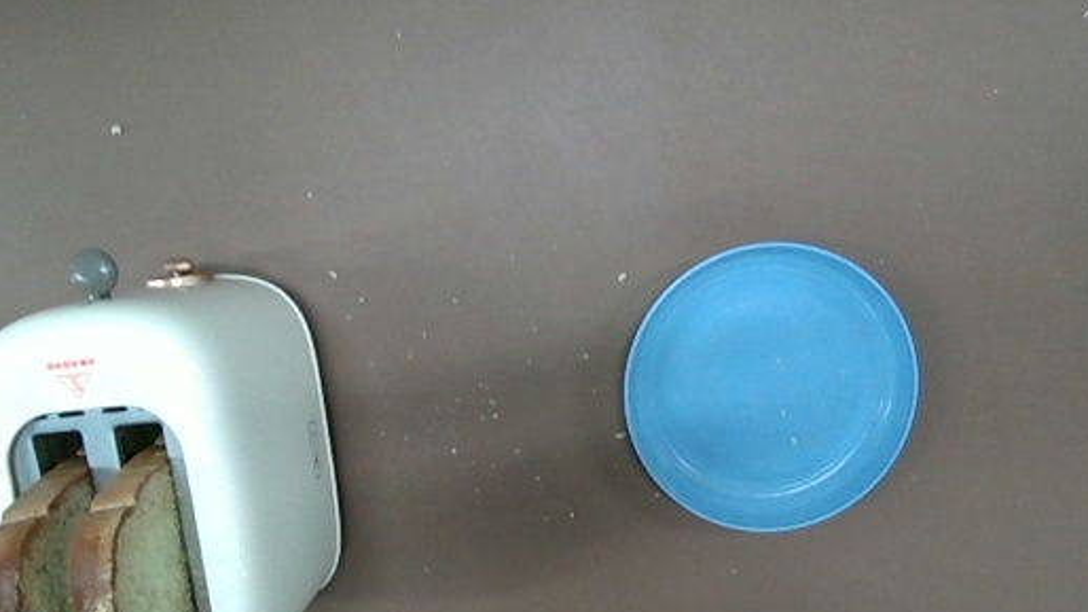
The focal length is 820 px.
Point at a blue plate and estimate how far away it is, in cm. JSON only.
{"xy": [773, 358], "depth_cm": 56.4}
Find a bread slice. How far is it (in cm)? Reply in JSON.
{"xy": [20, 594], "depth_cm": 35.5}
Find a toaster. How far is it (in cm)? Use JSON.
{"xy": [200, 361], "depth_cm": 40.9}
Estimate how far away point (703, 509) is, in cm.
56.7
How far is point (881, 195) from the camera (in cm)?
55.3
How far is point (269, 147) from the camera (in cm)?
54.2
